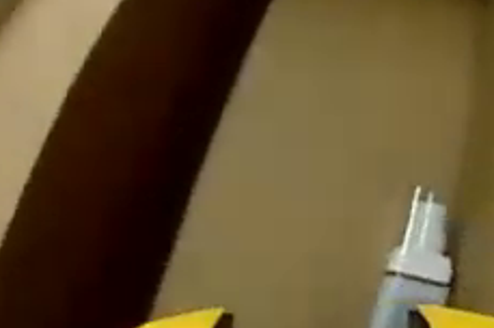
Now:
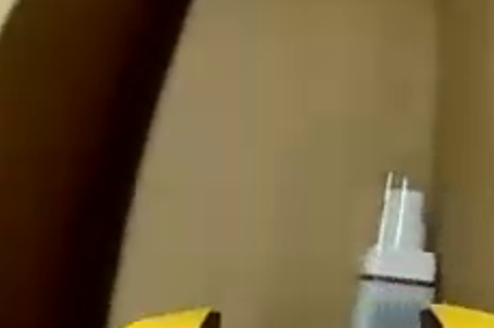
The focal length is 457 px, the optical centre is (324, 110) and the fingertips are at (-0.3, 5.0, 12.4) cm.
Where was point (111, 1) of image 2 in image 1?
[188, 23]
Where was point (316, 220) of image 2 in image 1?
[350, 224]
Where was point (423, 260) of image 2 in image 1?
[441, 262]
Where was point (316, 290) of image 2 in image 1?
[346, 281]
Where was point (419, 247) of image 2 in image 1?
[439, 251]
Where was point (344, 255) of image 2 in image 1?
[372, 254]
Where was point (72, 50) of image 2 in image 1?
[152, 62]
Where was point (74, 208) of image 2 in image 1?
[138, 201]
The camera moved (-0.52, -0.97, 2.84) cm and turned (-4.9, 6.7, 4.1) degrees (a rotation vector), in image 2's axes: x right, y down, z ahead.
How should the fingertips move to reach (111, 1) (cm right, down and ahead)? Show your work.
Same point in image 1: (188, 23)
Lens distortion: too large to triangulate
Depth ≈ 16.3 cm
Right of the camera ≈ -8.5 cm
Down from the camera ≈ -4.3 cm
From the fingertips = (right, down, depth) − fingertips = (-8.5, -4.3, 16.3) − (-0.3, 5.0, 12.4) = (-8.2, -9.3, 3.9) cm
Between the fingers? no
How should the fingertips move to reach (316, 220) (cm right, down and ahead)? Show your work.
Same point in image 1: (350, 224)
Lens distortion: small
With the camera's turn undone = (350, 224) rotated by (4.9, -6.7, -4.1) degrees = (303, 183)
Shift in y = 183 − 220 = -37 px
Pixels from centre = 183 − 110 = 73 px
Depth = (focal length × move down − pixels from centre × move ahead) ÷ shift = (457 × (-0.97) − 73 × 2.84) ÷ (-37) = (-443.29 − 207.32) ÷ (-37) = -650.61 ÷ (-37) = 17.6 cm
Right of the camera = (x − centre x) × depth ÷ focal length = (316 − 324) × 17.6 ÷ 457 = -0.3 cm
Down from the camera = (y − centre y) × depth ÷ focal length = (220 − 110) × 17.6 ÷ 457 = 4.2 cm
From the fingertips = (right, down, depth) − fingertips = (-0.3, 4.2, 17.6) − (-0.3, 5.0, 12.4) = (0.0, -0.8, 5.2) cm
Between the fingers? no
